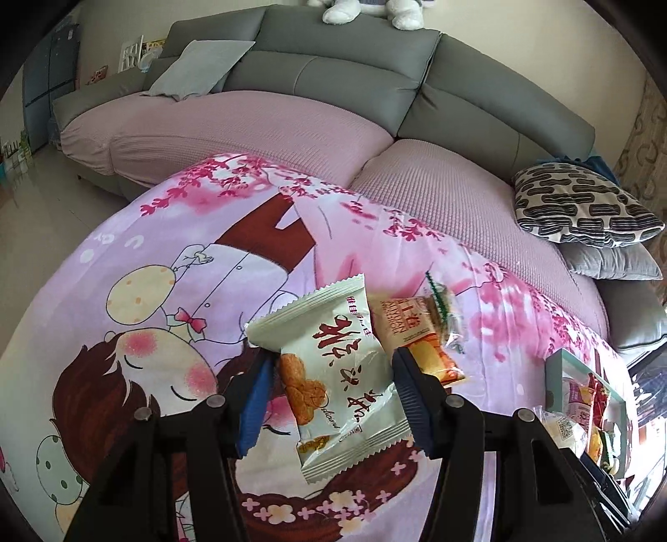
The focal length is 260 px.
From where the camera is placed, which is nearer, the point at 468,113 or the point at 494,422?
the point at 494,422

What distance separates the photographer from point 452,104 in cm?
65.2

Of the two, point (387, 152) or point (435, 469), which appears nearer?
point (435, 469)

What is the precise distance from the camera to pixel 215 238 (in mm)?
224

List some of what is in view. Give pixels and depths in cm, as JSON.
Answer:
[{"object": "biscuit packet", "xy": [334, 375], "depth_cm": 10.6}, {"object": "sofa cover", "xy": [250, 125], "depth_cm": 48.8}]

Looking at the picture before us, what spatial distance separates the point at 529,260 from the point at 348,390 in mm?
457

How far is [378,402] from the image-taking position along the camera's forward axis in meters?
0.11

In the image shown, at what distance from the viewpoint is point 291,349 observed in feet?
0.35

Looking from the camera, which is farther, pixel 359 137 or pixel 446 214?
pixel 359 137

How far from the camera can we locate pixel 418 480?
5.61 inches

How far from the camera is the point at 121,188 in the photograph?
1.841 feet

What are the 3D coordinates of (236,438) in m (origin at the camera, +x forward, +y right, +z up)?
(0.063, -0.028, -0.045)

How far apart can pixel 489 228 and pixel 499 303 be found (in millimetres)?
184

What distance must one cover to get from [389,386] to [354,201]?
27.8 centimetres

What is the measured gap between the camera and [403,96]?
693mm

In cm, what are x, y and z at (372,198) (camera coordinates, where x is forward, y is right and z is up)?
(40.4, 6.7, 14.7)

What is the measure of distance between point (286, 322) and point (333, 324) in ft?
0.07

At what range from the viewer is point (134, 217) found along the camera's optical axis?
0.21m
